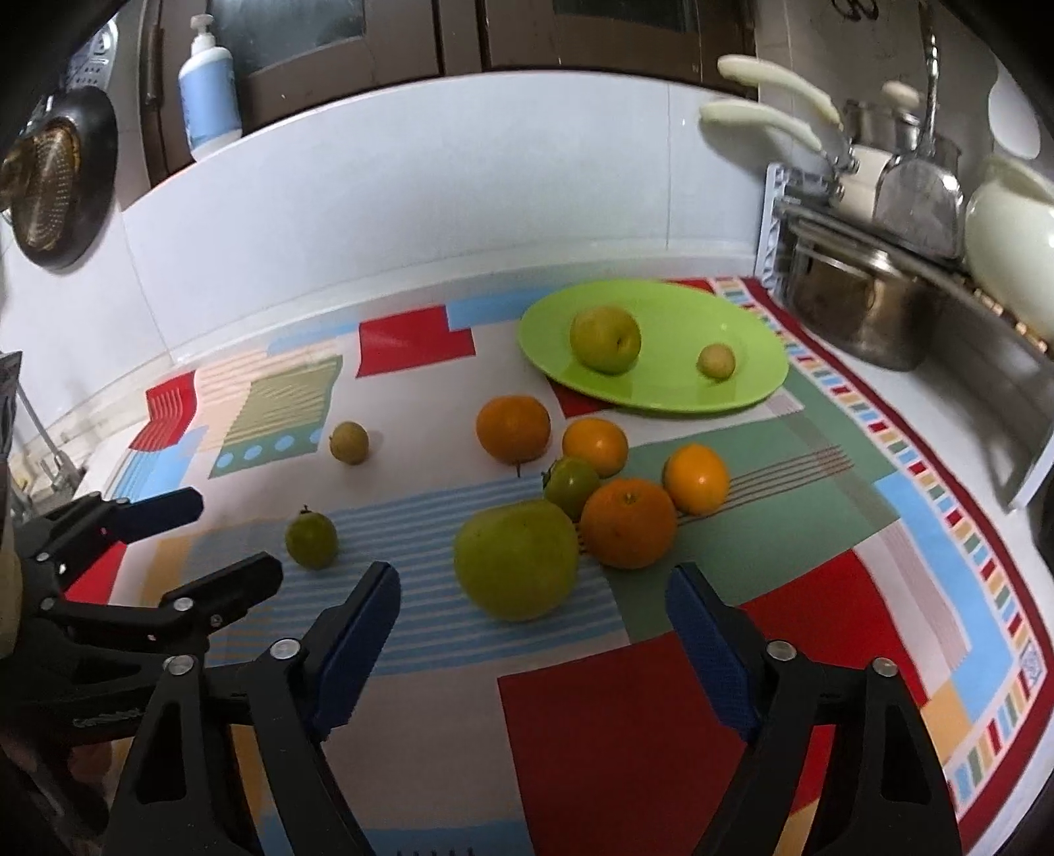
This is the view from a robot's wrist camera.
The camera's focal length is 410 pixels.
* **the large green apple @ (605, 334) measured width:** 5 centimetres.
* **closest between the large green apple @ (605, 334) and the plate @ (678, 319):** The large green apple.
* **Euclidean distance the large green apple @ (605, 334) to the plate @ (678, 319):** 13 centimetres.
